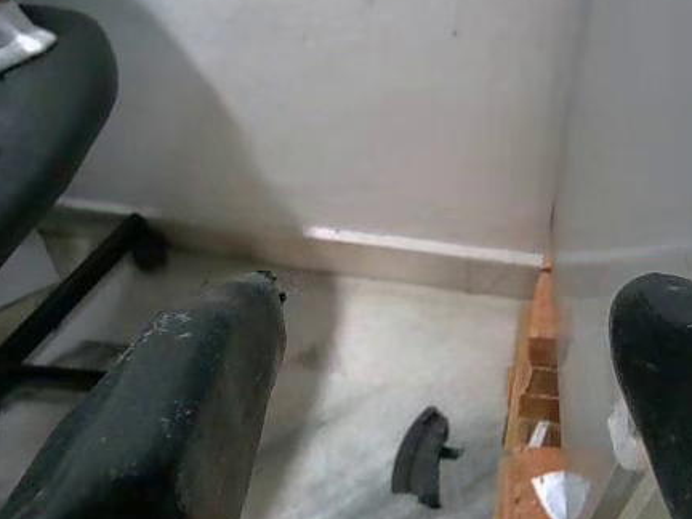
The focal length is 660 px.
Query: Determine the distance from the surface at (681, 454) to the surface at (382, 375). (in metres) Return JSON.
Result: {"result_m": 0.826}
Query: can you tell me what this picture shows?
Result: a view down past dark gripper fingers at a pale floor by a wall, with a curved black piece lying on it, an orange-brown edge on the right and a dark padded thing with black bars on the left.
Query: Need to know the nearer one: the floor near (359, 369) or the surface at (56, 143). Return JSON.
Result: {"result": "surface at (56, 143)"}
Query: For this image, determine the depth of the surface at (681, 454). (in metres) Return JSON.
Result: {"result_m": 0.075}
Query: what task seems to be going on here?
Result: maybe picking something up off the floor
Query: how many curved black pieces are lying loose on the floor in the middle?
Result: just one
